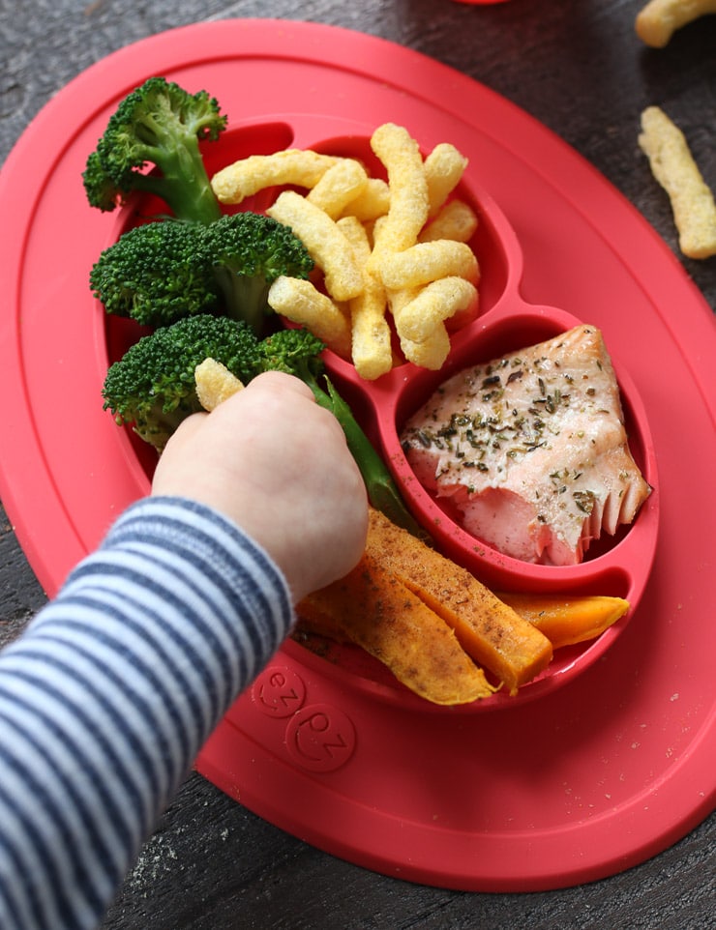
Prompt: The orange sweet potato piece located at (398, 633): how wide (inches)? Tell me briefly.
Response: roughly 0.7 inches

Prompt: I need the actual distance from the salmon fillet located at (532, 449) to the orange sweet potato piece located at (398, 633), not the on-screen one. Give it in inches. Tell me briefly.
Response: About 2.5 inches.

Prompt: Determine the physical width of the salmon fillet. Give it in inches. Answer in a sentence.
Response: I'd say 2.5 inches.

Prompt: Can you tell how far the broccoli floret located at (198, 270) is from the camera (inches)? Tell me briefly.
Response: About 14.7 inches from the camera.

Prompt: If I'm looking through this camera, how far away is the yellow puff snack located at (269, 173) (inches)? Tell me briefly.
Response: Somewhere near 15.0 inches.

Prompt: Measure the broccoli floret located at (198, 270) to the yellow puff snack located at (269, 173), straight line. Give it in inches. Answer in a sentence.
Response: I get 1.3 inches.

